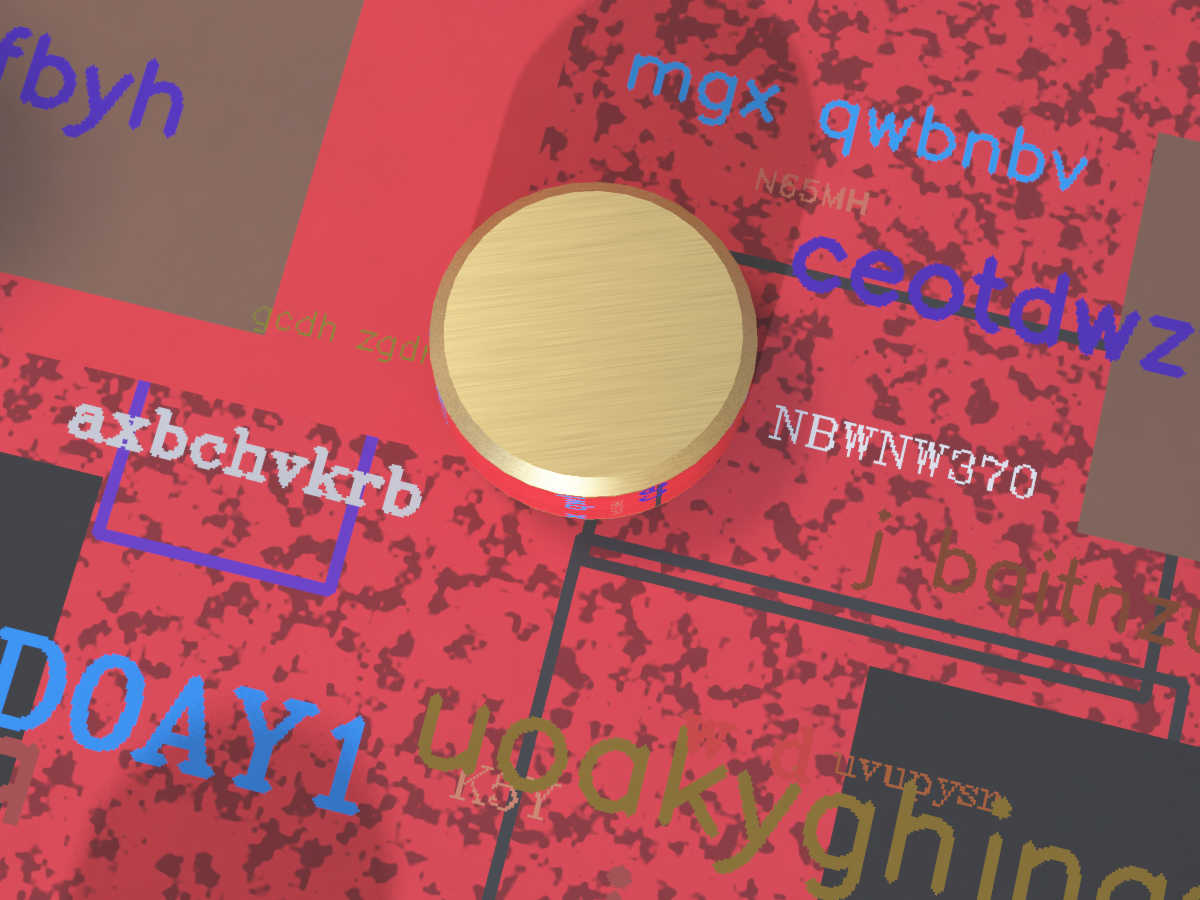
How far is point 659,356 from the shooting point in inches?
23.80

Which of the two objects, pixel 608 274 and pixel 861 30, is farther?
pixel 861 30

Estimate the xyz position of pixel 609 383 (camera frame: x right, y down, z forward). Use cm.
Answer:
(0.2, -1.7, 60.3)

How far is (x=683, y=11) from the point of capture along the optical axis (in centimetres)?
66.6

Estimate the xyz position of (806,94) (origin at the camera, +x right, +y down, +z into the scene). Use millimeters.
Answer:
(58, -99, 660)

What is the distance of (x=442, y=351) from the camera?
60.5 centimetres

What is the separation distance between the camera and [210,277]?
25.45 inches

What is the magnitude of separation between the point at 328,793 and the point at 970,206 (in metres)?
0.236

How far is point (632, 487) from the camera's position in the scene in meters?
0.599

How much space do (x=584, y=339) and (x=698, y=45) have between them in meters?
0.108

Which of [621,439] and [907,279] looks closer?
[621,439]

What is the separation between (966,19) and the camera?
66.5 cm

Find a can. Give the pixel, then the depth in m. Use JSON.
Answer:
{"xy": [593, 349], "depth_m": 0.605}

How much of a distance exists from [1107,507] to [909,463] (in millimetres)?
54

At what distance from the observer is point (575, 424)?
600 mm

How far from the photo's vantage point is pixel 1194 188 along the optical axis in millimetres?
653

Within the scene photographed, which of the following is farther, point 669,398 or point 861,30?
point 861,30

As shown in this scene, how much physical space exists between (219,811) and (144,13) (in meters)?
0.225
